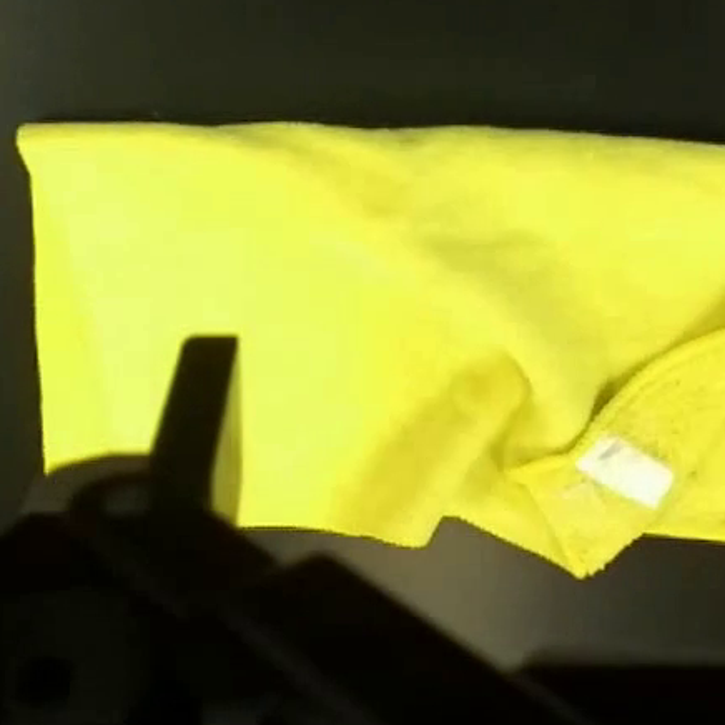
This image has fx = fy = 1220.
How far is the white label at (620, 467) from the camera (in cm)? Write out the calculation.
Physical size ~ 3.7 cm
Opposite edges: (586, 449), (668, 493)
Apparent size = sqrt((668 - 586)**2 + (493 - 449)**2) = 93 px
Depth = focal length * physical size / apparent size = 1220 * 3.7 / 93 = 48.5 cm
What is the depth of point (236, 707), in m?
0.093
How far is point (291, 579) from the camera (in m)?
0.096
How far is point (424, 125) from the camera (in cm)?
46.4
